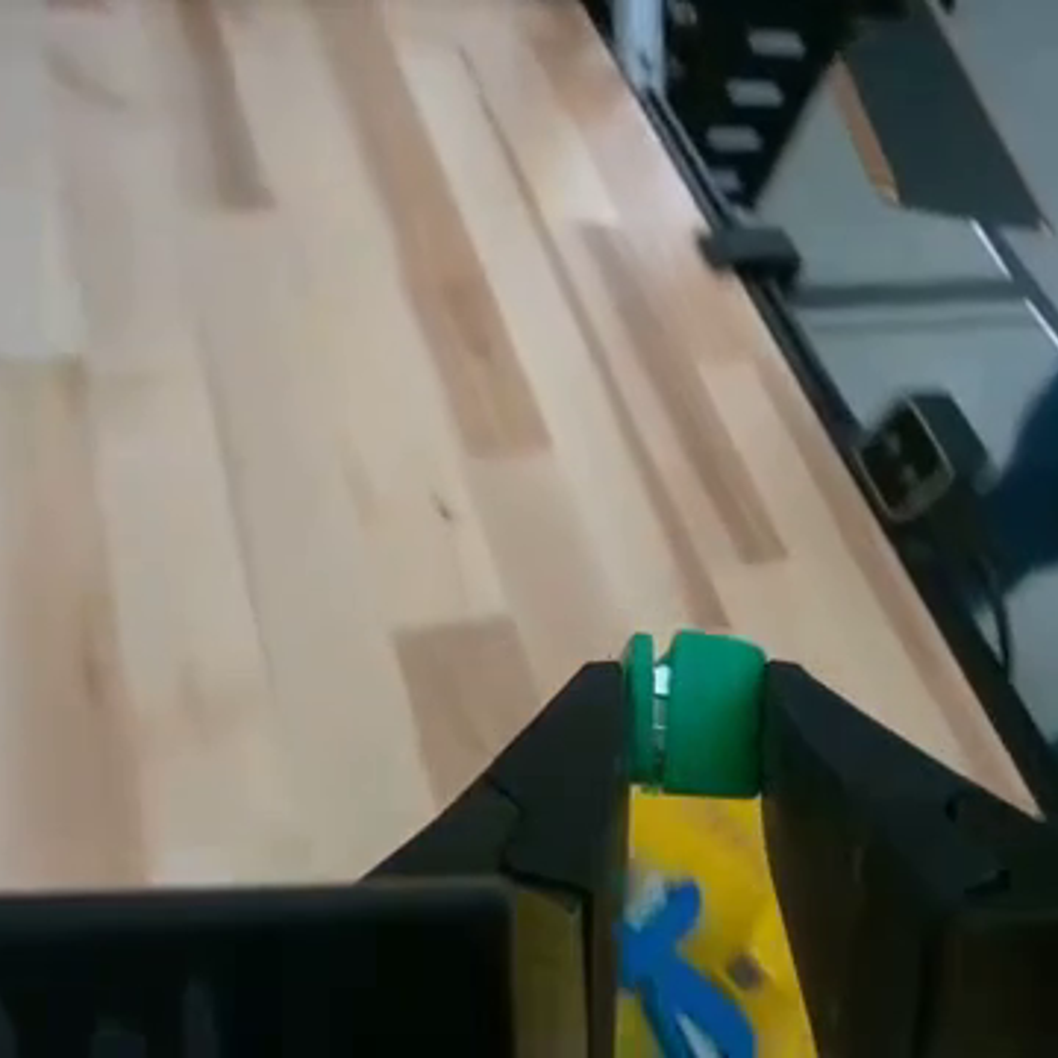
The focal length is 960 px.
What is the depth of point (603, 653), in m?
0.368
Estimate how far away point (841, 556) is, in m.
0.429
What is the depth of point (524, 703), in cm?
34.6
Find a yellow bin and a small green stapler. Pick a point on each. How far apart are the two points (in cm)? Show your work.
Yellow bin: at (695, 936), depth ≈ 30.6 cm
Small green stapler: at (692, 715), depth ≈ 10.0 cm
Offset across the image ≈ 11.1 cm
Depth offset = 30.6 - 10.0 = 20.6 cm
Straight-line distance = √(offset across the image² + depth offset²) = √(11.1² + 20.6²) = 23.4 cm
